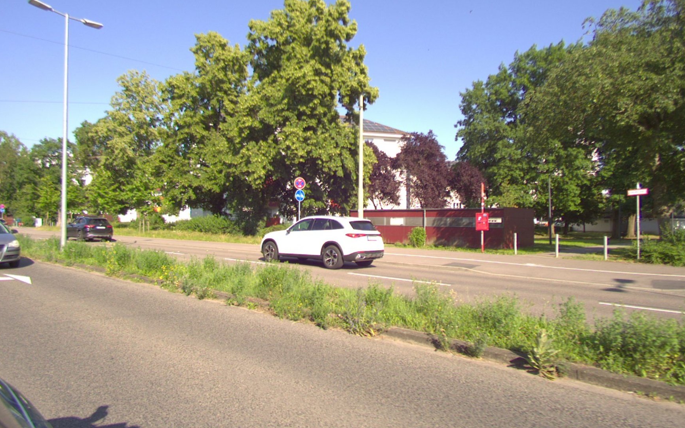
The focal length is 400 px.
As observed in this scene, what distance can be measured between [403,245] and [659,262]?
29.6ft

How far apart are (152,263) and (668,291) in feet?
38.7

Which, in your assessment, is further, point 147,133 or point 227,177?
point 147,133

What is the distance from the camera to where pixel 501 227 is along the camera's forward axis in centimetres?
2129

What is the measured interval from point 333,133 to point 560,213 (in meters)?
40.4

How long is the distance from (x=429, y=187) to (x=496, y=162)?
25726 millimetres

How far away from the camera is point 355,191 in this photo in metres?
31.1

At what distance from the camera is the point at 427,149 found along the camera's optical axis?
3594 centimetres

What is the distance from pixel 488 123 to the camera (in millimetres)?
49840

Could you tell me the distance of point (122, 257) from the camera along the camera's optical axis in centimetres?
979

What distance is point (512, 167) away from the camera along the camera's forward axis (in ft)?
168

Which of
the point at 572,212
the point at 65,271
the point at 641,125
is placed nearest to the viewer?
the point at 65,271

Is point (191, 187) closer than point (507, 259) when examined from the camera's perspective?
No

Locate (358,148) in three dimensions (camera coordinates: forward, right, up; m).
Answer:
(26.08, 1.07, 4.23)

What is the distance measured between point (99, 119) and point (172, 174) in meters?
19.2

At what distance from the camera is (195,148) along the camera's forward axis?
35549 millimetres

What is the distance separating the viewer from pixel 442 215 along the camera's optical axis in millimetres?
23578

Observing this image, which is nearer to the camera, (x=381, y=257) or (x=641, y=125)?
(x=381, y=257)

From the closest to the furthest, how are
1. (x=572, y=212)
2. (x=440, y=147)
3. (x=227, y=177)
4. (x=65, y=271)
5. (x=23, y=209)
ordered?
1. (x=65, y=271)
2. (x=227, y=177)
3. (x=440, y=147)
4. (x=572, y=212)
5. (x=23, y=209)

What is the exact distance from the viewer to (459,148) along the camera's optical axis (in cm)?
6709

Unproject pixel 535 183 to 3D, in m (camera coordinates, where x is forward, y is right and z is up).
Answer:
(46.21, 22.25, 3.39)

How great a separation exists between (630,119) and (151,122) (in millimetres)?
44155

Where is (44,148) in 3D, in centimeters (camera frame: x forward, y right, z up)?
(5969, -4592, 983)
